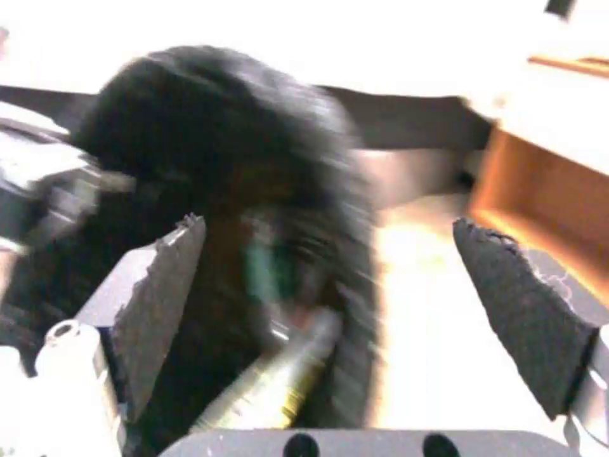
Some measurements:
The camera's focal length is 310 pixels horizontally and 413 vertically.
In this image, is point <219, 25> over 52 inches away from the camera? No
Which is further off, point <113, 138> or point <115, 39>? Point <115, 39> lies farther out.
closer to camera: point <425, 40> or point <393, 134>? Closer: point <425, 40>
Tell me which of point <85, 164> and point <554, 102> is more distant from the lens. Point <554, 102> sits farther back.
dist point <554, 102> to point <219, 25> (inches)? I'd say 31.5 inches.
what is distance between point <115, 39> and point <425, 40>
Report lengths in inches. Around 27.7 inches, point to point.
